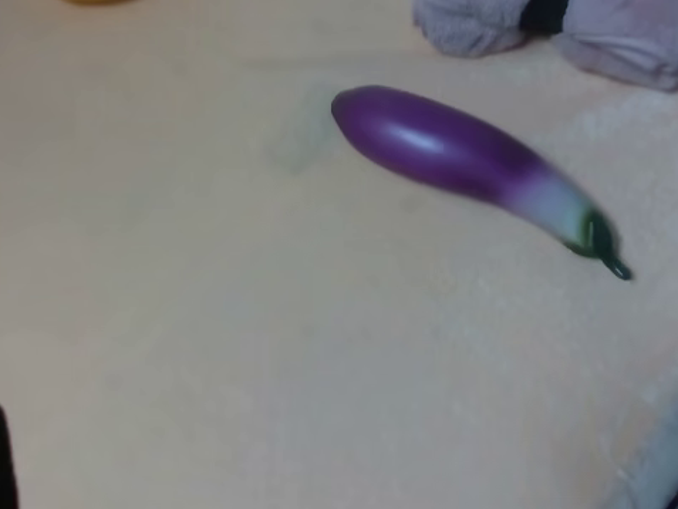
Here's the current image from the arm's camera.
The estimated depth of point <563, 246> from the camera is 50.6 centimeters.
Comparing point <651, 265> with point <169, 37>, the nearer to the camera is point <651, 265>.
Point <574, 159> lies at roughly 51.2 centimeters from the camera.
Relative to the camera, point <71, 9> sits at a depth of 61.3 centimeters.
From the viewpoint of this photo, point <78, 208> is 54.8 centimeters away.
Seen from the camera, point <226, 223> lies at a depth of 53.7 centimeters.
